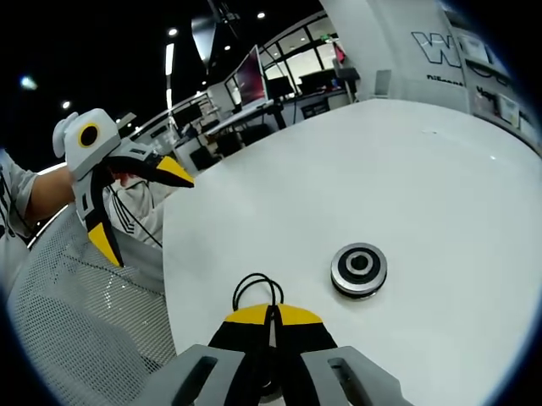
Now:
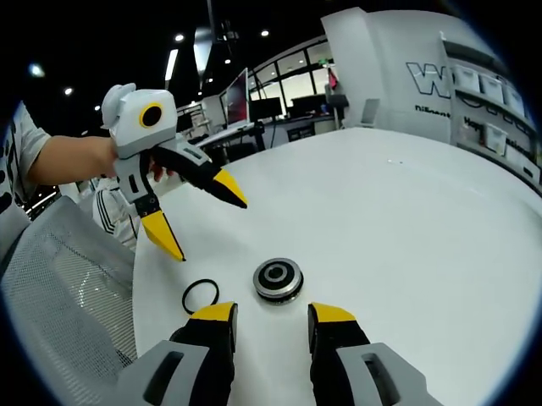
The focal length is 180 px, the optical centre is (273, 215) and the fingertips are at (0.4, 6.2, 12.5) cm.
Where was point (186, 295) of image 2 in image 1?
[238, 291]
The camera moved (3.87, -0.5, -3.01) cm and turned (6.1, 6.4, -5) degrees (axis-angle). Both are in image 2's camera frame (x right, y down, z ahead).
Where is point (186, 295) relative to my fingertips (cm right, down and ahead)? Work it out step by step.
Same point in image 1: (238, 291)
Lens distortion: too large to triangulate
Depth by eye ≈ 16.4 cm
Right of the camera ≈ -9.3 cm
Down from the camera ≈ 8.7 cm
From the fingertips = (right, down, depth) - fingertips = (-9.3, 8.7, 16.4) - (0.4, 6.2, 12.5) = (-9.7, 2.5, 3.9) cm
Between the fingers? no
